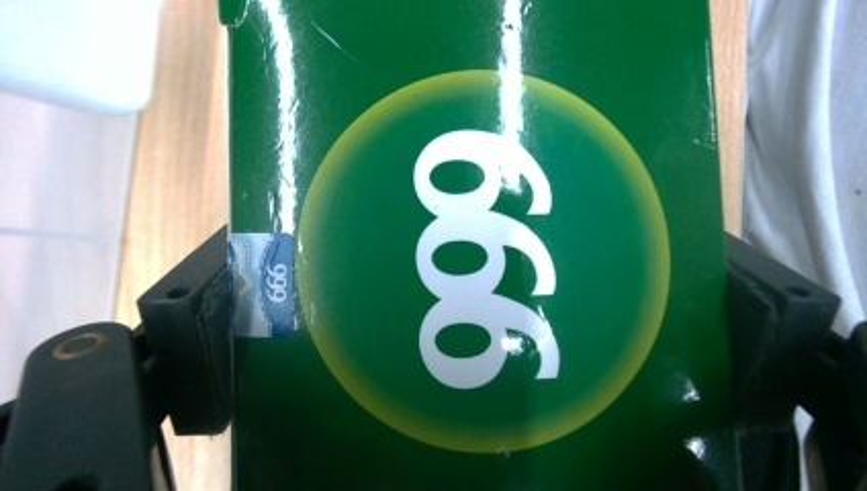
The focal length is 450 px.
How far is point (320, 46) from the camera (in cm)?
7.3
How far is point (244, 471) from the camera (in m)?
0.072
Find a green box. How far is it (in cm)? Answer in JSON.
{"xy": [477, 248], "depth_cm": 7.2}
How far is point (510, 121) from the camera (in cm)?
7.3
